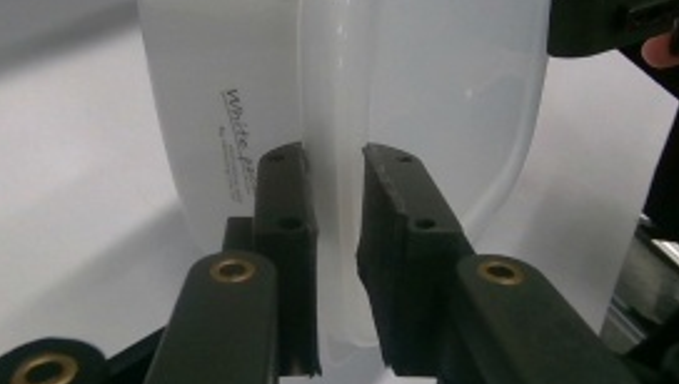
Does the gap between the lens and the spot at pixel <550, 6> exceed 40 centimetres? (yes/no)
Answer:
no
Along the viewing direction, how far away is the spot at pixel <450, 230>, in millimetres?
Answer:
82 millimetres
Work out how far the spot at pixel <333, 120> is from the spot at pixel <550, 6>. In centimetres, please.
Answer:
11.6 centimetres
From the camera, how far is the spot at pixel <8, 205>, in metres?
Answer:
0.172 metres
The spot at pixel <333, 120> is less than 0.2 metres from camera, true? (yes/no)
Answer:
yes
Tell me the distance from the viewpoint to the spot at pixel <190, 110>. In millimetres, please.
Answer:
141 millimetres
